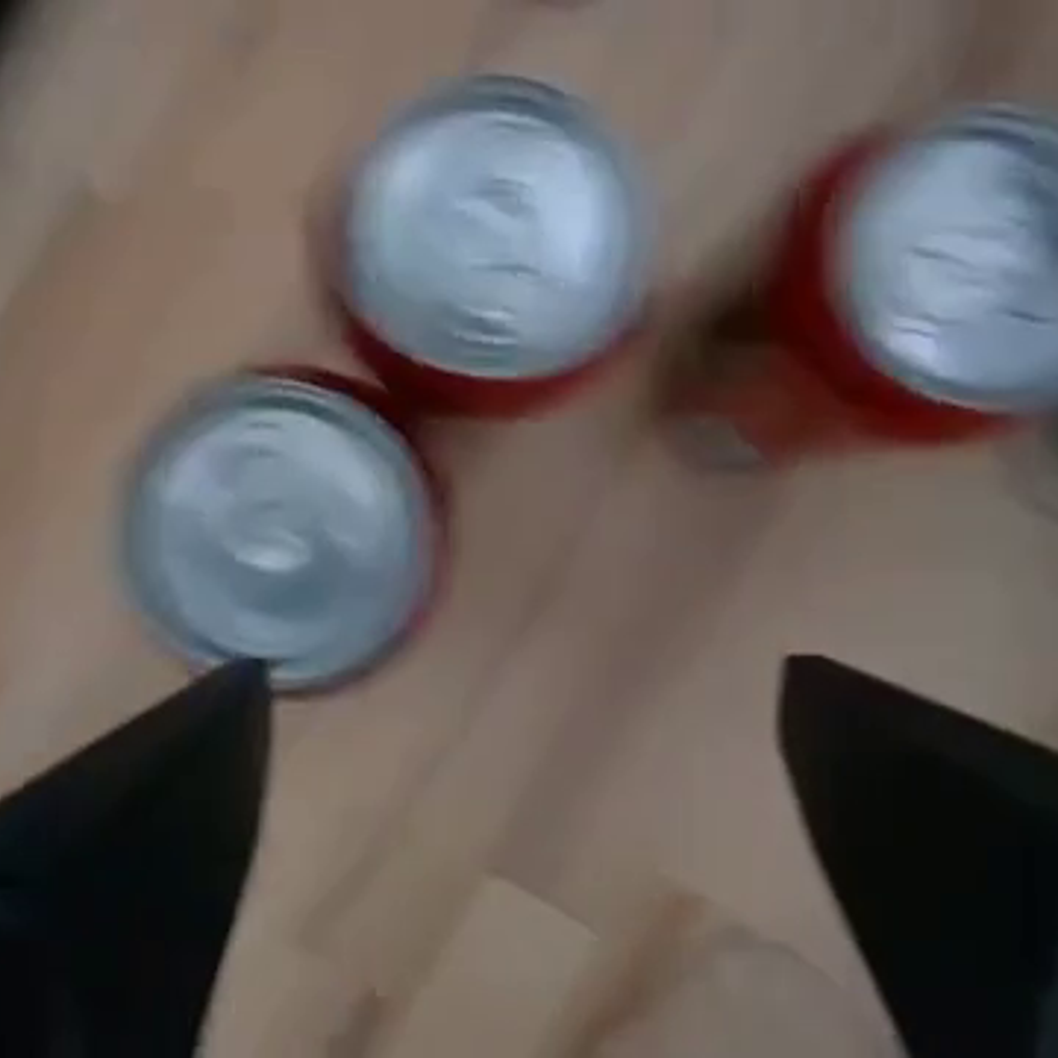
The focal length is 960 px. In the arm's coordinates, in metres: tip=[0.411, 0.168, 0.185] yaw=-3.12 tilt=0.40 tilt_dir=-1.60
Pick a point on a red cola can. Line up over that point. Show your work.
Red cola can: at (947, 307)
Spot straight below the gripper: (456, 635)
Offset right in the picture: about 0.080 m
Offset up in the picture: about 0.060 m
Picture right, in the arm's axes = (cos(yaw), sin(yaw)) = (cos(-3.12), sin(-3.12)) = (-1.000, -0.022)
Picture up, in the arm's axes = (-sin(yaw), cos(yaw)) = (0.022, -1.000)
Move = offset right * picture right + offset up * picture up = 0.080 * (-1.000, -0.022) + 0.060 * (0.022, -1.000) = (-0.079, -0.062) m
Target = tip + move = (0.411, 0.168) + (-0.079, -0.062) = (0.332, 0.106) m
Distance to move = sqrt((-0.079)^2 + (-0.062)^2) = 0.100 m
Already lined up (within 0.02 m)? 0.100 >= 0.02, so no
